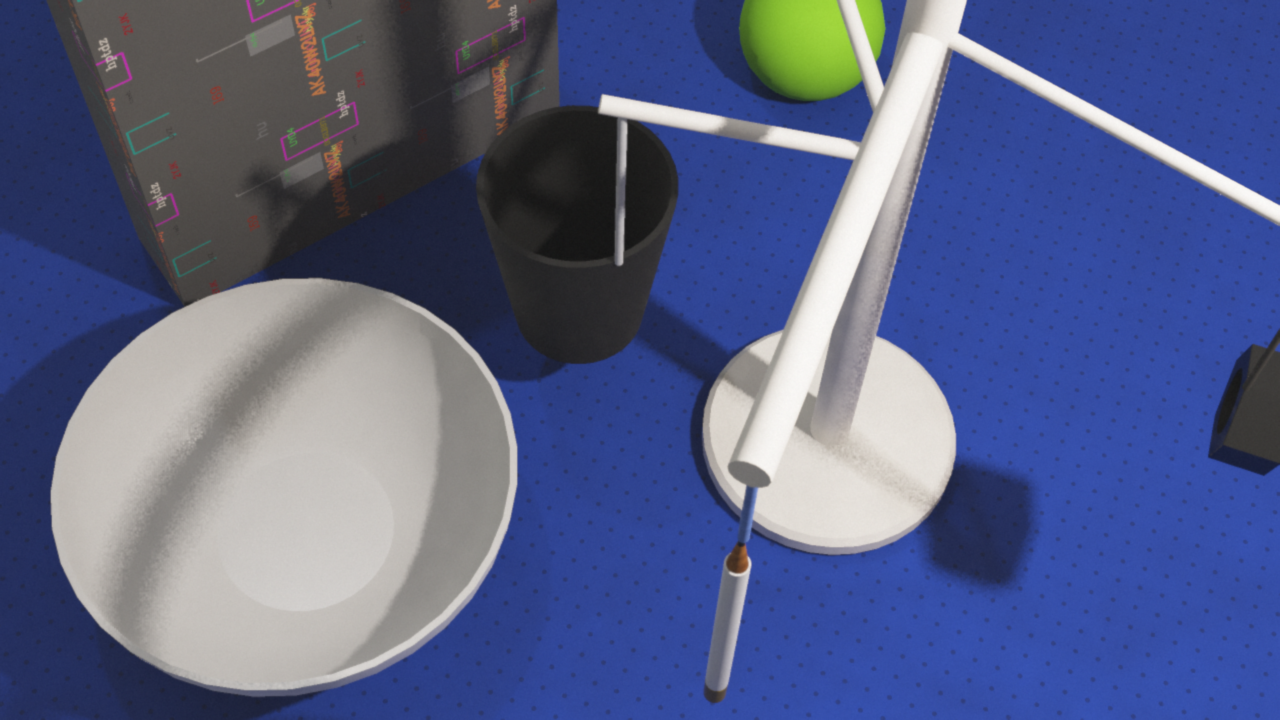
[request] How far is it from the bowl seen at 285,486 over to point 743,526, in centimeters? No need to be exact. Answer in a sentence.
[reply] The distance separating the bowl seen at 285,486 and point 743,526 is roughly 34 cm.
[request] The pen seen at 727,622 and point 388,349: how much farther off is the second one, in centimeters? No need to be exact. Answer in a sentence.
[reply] Behind the pen seen at 727,622, at a greater camera distance, sits point 388,349, by 22 cm.
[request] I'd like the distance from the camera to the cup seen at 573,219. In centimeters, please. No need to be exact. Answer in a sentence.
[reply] The camera sees the cup seen at 573,219 at a depth of 79 cm.
